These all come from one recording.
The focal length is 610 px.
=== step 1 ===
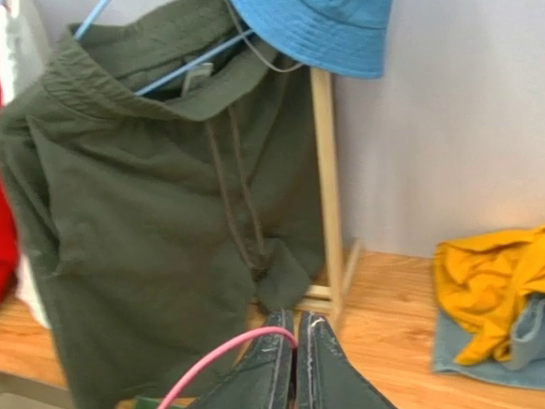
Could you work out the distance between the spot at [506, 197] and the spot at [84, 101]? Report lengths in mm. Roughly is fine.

They're about 545 mm apart.

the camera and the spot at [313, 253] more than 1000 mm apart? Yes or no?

no

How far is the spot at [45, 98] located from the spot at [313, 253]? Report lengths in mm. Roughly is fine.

Close to 432 mm.

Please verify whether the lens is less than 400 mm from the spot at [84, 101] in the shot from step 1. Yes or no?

no

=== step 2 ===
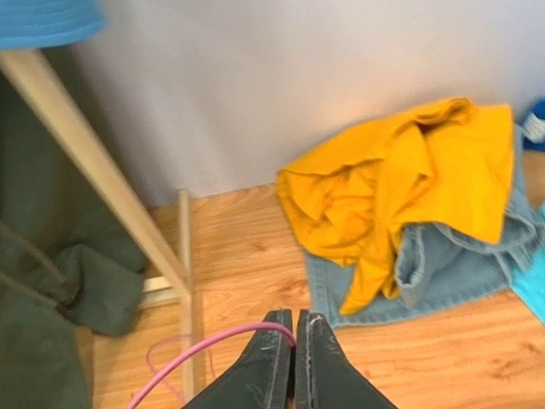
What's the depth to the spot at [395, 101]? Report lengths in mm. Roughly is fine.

That's 659 mm.

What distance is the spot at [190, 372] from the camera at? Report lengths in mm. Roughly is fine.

The spot at [190, 372] sits about 610 mm away.

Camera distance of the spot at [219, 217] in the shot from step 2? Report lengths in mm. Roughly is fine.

It's 738 mm away.

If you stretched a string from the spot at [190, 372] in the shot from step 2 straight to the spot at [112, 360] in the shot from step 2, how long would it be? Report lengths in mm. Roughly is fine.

103 mm

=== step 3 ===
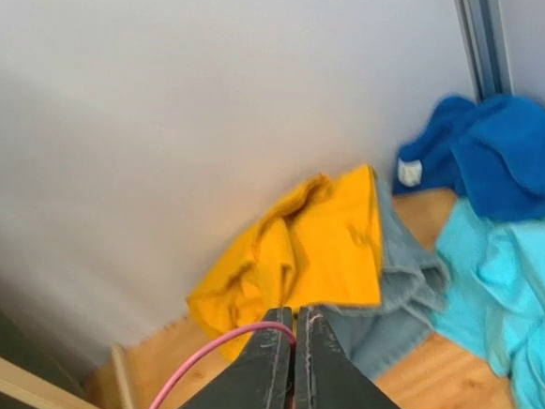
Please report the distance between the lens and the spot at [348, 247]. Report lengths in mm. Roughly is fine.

That's 526 mm.

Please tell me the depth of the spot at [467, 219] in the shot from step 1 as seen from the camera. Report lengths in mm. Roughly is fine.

Somewhere near 835 mm.

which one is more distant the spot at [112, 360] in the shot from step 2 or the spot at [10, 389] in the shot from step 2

That's the spot at [112, 360] in the shot from step 2.

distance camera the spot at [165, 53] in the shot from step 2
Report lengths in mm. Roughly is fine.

Depth: 580 mm.

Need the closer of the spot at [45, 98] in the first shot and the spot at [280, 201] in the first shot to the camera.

It looks like the spot at [45, 98] in the first shot is nearer.

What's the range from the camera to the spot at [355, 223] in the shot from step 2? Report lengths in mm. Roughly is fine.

Its depth is about 612 mm.

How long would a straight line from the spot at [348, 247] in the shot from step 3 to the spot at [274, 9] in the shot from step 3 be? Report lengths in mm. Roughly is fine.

It comes to 215 mm.

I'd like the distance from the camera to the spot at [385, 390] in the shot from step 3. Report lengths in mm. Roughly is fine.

Close to 592 mm.

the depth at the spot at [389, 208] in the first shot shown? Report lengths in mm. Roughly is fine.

Estimated at 868 mm.

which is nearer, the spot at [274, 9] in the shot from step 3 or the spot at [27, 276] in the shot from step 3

It looks like the spot at [274, 9] in the shot from step 3 is nearer.

